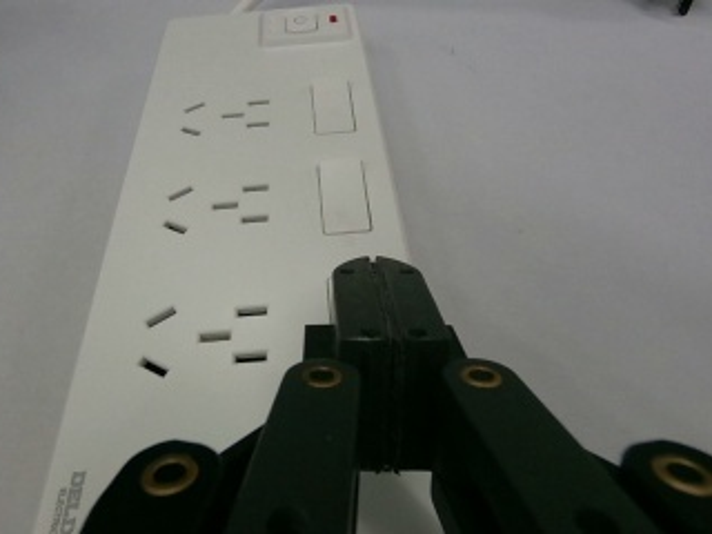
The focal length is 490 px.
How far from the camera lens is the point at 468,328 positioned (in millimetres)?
145

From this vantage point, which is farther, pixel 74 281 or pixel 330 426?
pixel 74 281

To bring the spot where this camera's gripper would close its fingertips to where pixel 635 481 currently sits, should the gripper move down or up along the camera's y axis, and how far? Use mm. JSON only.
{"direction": "down", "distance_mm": 18}

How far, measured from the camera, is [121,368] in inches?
4.37

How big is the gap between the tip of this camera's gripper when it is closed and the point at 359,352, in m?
0.036

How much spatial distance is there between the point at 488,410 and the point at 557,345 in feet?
0.283

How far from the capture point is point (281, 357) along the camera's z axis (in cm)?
11.2

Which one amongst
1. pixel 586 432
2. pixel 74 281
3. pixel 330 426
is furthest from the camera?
pixel 74 281

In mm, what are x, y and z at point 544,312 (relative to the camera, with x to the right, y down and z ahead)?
(56, 14, 147)

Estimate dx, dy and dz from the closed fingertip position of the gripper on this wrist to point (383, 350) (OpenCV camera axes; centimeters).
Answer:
(0.1, 0.7, -3.5)

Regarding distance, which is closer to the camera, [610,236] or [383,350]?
[383,350]

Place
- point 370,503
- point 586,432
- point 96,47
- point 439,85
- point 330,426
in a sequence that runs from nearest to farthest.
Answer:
1. point 330,426
2. point 370,503
3. point 586,432
4. point 439,85
5. point 96,47

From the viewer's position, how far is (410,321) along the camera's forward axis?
81mm

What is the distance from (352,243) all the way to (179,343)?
5.2 cm

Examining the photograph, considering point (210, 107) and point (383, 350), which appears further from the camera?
point (210, 107)

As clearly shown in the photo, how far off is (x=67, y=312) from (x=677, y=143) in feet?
0.748

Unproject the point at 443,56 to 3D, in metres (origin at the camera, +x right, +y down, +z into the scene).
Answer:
(0.041, -0.100, 0.231)

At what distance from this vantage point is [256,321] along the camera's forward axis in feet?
0.387

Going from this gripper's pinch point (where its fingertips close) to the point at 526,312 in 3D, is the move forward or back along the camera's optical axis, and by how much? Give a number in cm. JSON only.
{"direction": "forward", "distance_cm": 3.5}

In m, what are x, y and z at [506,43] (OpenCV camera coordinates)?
(0.072, -0.108, 0.237)

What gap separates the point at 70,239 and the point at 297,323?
0.336ft

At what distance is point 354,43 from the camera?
0.634 ft

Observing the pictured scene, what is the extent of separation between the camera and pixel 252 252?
0.430 feet

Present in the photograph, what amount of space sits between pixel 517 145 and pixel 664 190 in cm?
5.3

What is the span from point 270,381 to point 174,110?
0.113 m

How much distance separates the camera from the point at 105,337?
116mm

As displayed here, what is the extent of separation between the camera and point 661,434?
0.126m
